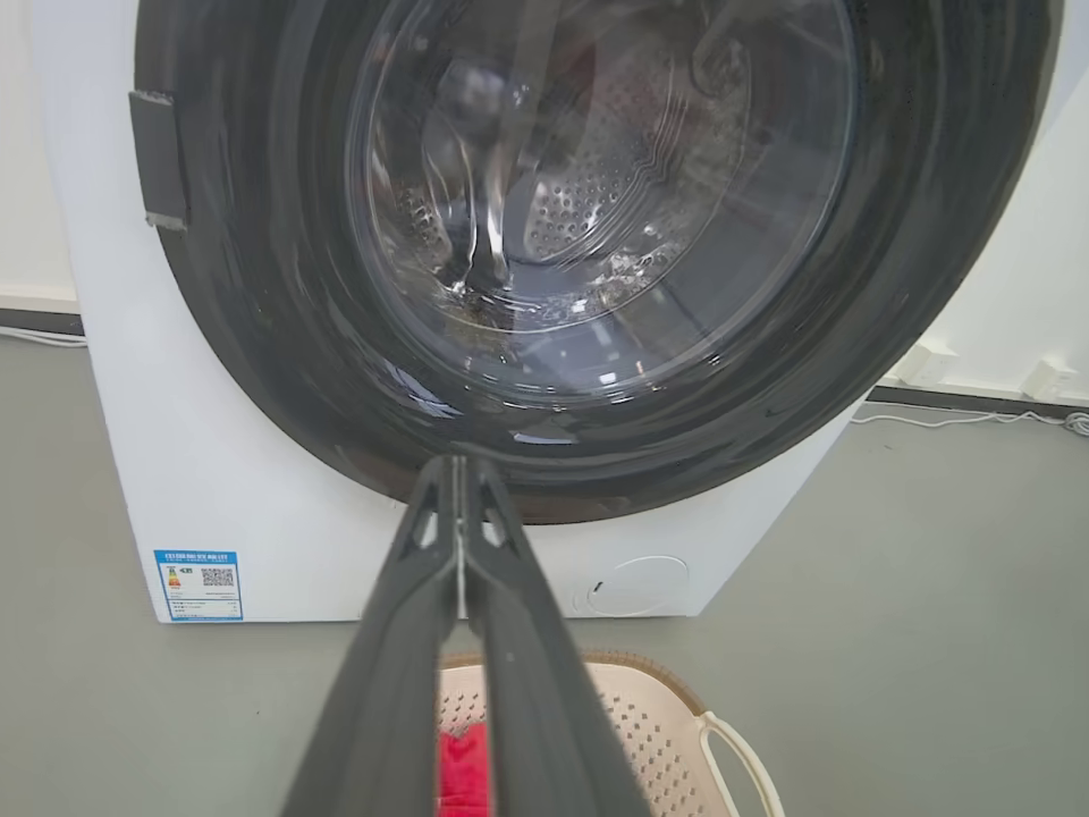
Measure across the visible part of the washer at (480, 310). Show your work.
Actual size ~ 52.4 cm
Opposite edges: (82, 310), (937, 310)
Size in pixels = 937 - 82 = 855 px
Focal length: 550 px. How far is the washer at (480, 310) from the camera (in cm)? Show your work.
Depth = focal length * actual size / size in pixels = 550 * 52.4 / 855 = 33.7 cm
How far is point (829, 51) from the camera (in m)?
0.292
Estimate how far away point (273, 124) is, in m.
0.266
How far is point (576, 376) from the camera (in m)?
0.388
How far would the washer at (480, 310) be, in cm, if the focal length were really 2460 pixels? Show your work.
Depth = focal length * actual size / size in pixels = 2460 * 52.4 / 855 = 150.8 cm
